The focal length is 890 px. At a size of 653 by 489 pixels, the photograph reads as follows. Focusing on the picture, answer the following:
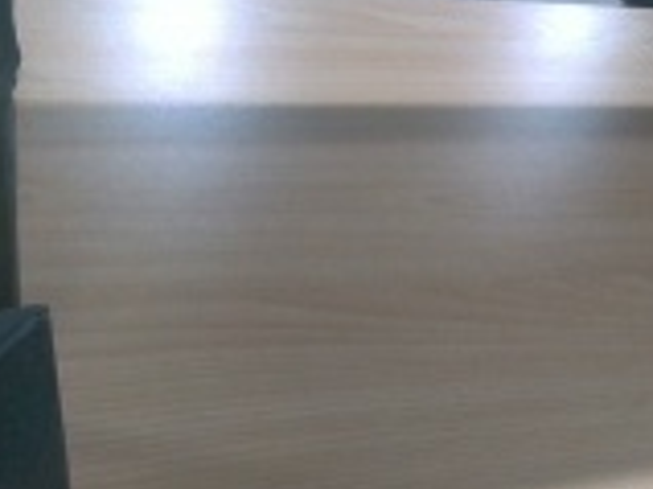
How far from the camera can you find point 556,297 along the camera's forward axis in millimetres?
331

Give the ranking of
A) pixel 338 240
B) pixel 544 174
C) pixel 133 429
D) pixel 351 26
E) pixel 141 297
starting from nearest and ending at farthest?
pixel 133 429, pixel 141 297, pixel 338 240, pixel 544 174, pixel 351 26

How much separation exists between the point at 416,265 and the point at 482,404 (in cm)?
7.0

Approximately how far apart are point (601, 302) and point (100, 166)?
7.83 inches

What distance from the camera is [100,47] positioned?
0.429 metres

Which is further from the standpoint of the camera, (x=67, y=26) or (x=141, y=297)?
(x=67, y=26)

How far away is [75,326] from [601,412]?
0.170 metres

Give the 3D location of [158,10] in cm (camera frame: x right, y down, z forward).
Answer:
(-8.6, -12.1, 47.4)

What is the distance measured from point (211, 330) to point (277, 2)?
27.6 cm

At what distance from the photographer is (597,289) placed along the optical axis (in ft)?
1.109

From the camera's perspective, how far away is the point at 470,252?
0.345 metres

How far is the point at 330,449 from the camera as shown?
0.255 meters

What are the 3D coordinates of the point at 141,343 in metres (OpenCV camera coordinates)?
(-0.056, 0.031, 0.277)

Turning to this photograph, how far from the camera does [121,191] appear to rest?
13.37 inches

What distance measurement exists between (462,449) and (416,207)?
0.414ft

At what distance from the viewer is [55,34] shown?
0.430 meters

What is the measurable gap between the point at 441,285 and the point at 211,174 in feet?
0.336

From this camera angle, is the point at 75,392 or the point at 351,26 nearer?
the point at 75,392

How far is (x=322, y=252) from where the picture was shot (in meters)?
0.329

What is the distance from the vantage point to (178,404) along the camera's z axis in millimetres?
260

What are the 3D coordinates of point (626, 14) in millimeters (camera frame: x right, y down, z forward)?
(205, -156, 600)

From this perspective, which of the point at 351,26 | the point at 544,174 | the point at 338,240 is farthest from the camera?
the point at 351,26

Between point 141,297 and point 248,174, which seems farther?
point 248,174
